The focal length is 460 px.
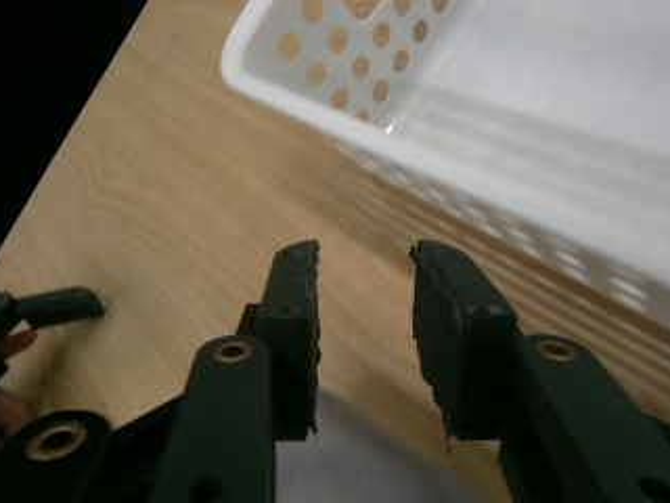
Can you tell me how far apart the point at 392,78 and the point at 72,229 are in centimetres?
25.9

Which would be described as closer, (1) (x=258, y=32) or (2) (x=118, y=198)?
(1) (x=258, y=32)

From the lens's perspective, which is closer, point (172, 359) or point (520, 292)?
point (520, 292)

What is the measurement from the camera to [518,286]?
0.15m

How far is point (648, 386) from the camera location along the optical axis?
121 millimetres

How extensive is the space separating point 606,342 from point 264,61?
13.3 centimetres

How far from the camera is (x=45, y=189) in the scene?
1.211 feet

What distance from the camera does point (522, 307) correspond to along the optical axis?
0.473 feet

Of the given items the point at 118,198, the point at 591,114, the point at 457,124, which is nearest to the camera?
the point at 591,114

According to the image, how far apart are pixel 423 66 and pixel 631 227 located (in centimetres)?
10.5

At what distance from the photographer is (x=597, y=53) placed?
156mm

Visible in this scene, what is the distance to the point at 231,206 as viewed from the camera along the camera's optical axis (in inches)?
9.26

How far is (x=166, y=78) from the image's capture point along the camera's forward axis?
0.32m

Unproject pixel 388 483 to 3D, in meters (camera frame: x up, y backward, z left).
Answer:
(-0.066, -0.129, -0.015)

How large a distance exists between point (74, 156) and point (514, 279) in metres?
0.35

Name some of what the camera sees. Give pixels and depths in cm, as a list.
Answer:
- basket [518, 107]: 16.6 cm
- grey cloth [359, 464]: 13.4 cm

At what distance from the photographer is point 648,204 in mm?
134

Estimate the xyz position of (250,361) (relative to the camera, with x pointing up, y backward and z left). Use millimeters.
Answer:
(-16, -67, 13)
